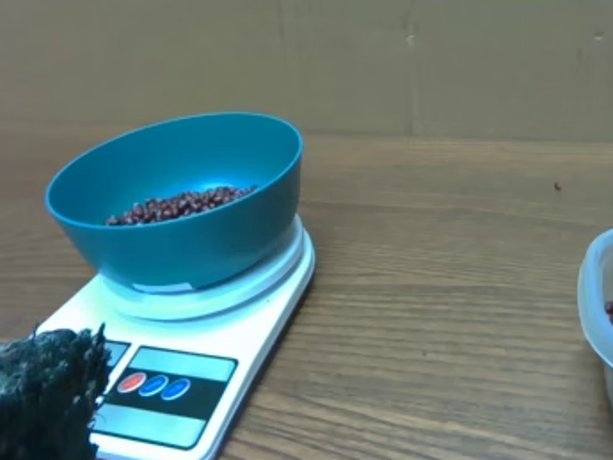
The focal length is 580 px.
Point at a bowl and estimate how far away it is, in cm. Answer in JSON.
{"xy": [219, 150], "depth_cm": 46.3}
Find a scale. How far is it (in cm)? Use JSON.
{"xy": [191, 338], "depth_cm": 34.4}
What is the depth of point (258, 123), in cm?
44.7
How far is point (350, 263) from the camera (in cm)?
44.1
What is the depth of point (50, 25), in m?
0.743
